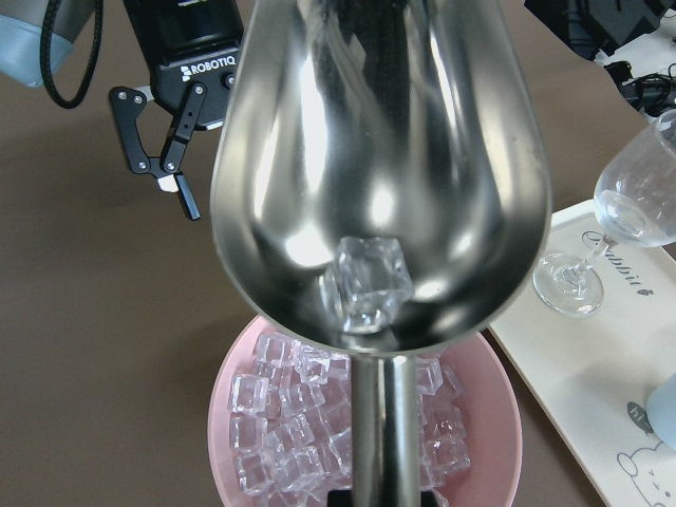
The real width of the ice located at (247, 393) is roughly 0.9 inches.
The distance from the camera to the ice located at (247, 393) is 13.1 inches.
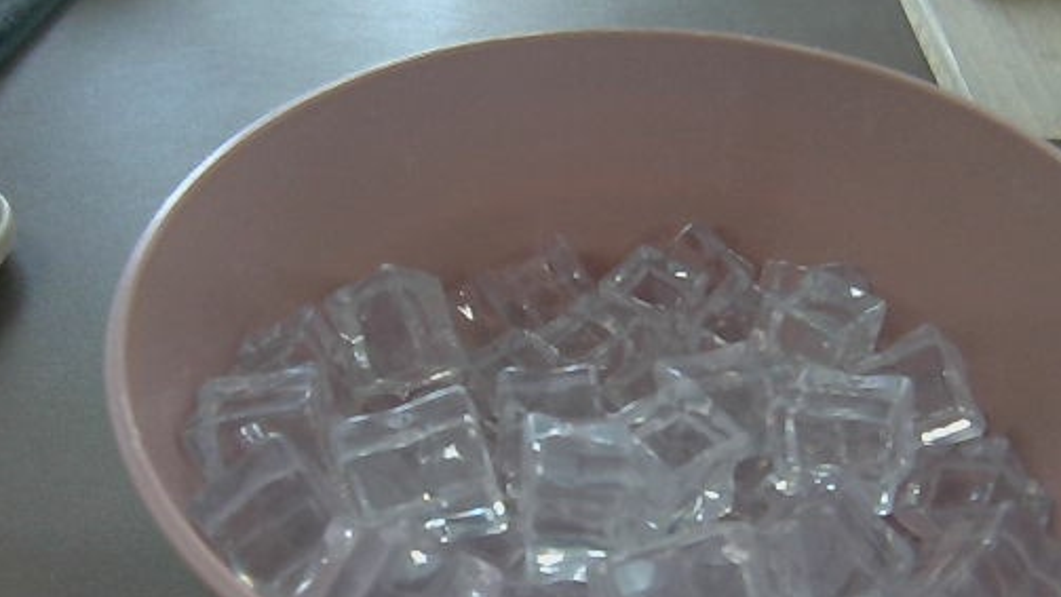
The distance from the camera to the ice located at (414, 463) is 7.4 inches.
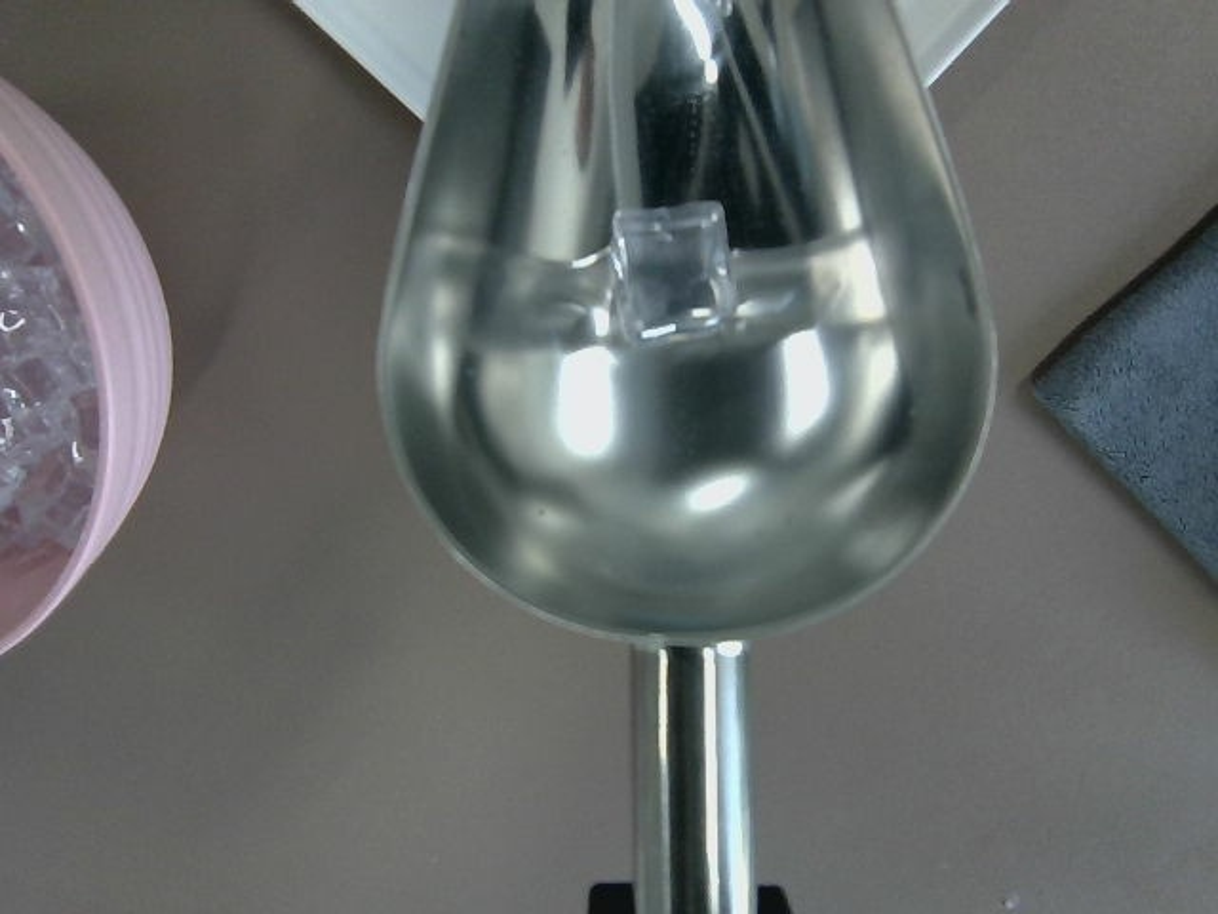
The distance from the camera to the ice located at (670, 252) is 6.1 inches.
